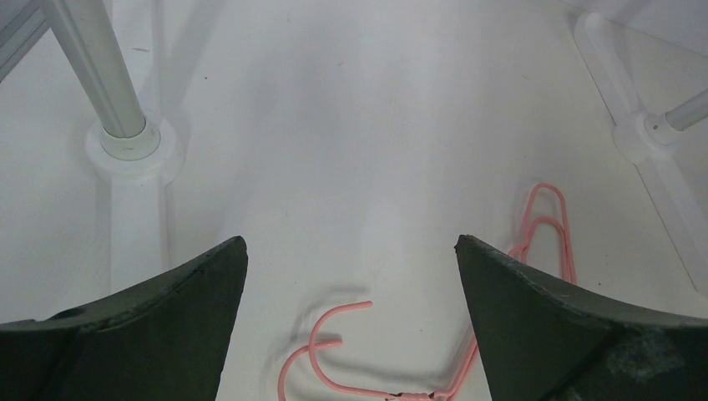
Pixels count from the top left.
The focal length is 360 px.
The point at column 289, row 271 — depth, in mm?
~264 mm
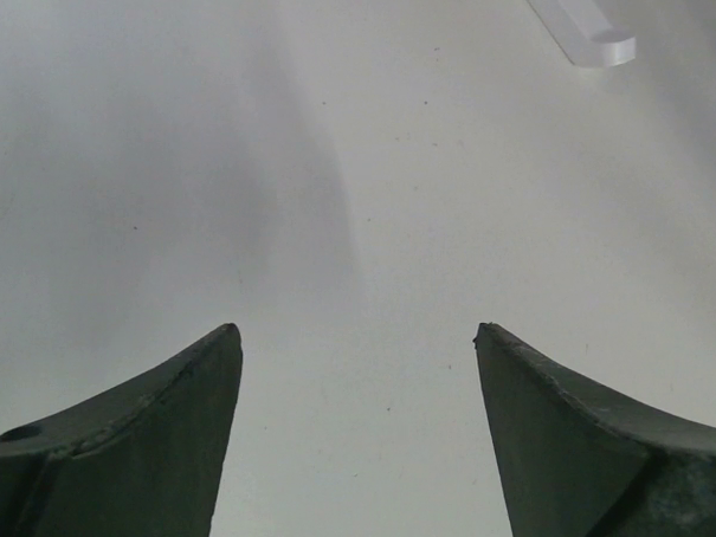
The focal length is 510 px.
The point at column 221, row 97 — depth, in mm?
~257 mm
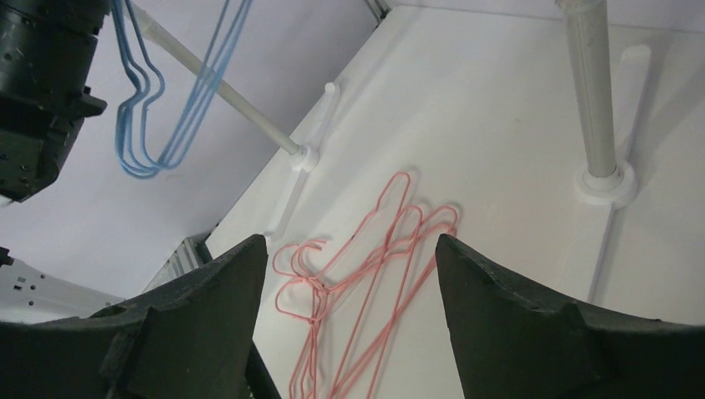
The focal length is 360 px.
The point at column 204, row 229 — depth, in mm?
~894 mm
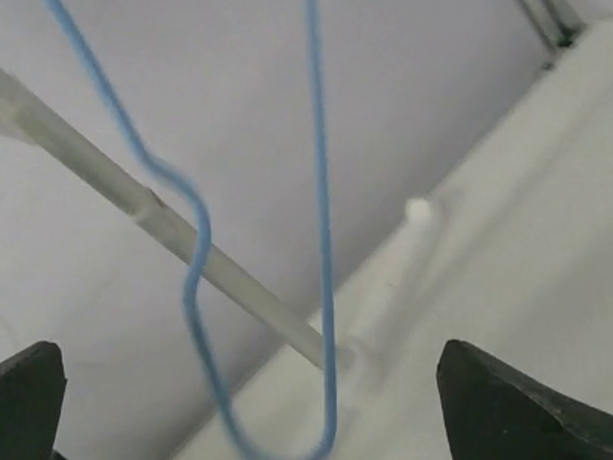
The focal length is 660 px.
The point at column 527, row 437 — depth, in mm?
~102 mm
